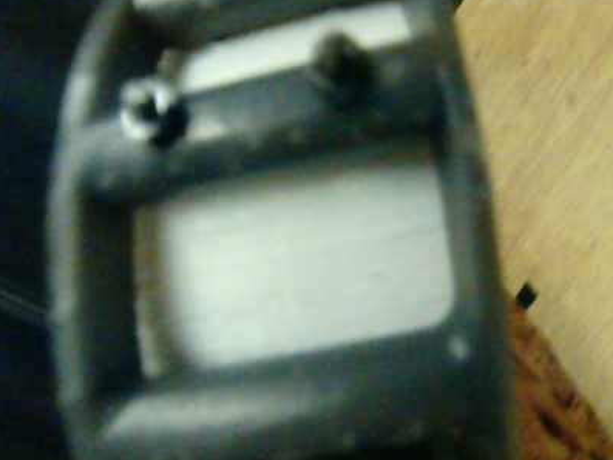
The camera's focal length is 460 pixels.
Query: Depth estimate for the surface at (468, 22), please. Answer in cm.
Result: 41.9
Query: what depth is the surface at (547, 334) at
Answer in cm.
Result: 21.3
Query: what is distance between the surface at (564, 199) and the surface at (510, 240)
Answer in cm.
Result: 4.2
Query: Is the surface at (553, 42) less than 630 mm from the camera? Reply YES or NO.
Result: YES
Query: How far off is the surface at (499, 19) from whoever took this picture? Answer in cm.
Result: 36.2
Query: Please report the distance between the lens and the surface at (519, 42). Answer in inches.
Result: 12.7
